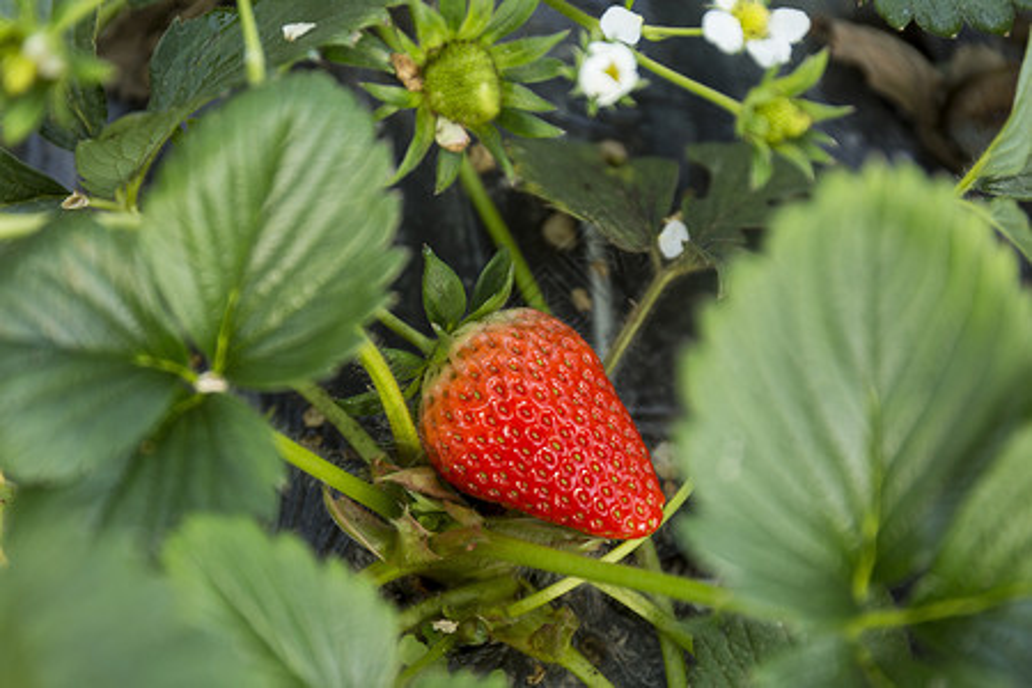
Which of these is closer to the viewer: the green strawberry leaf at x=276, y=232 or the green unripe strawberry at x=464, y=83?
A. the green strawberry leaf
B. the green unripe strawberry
A. the green strawberry leaf

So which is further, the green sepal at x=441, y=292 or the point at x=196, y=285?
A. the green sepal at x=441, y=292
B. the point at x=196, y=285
A. the green sepal at x=441, y=292

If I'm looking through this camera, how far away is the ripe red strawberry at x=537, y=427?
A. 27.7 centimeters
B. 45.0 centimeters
A. 27.7 centimeters

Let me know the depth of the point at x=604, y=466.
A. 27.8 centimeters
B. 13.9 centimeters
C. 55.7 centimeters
A. 27.8 centimeters

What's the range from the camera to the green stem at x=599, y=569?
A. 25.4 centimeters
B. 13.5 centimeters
A. 25.4 centimeters

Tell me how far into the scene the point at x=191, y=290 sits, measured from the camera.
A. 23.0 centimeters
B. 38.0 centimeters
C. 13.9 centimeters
A. 23.0 centimeters

